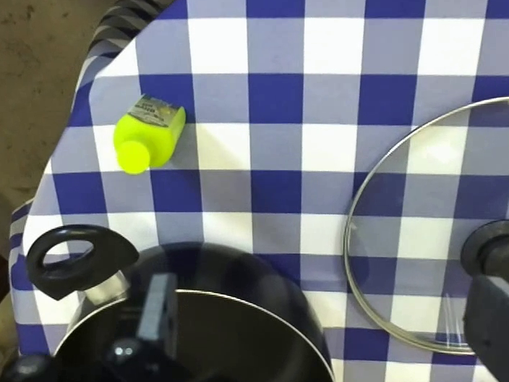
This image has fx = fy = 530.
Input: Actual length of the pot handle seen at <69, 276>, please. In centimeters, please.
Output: 8.1 centimeters
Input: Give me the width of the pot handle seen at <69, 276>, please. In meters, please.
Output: 0.049 meters
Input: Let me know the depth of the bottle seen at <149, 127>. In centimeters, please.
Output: 34.6 centimeters
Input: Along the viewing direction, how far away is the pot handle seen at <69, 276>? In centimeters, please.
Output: 39.5 centimeters
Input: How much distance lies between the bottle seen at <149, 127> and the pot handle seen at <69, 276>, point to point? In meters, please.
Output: 0.130 meters
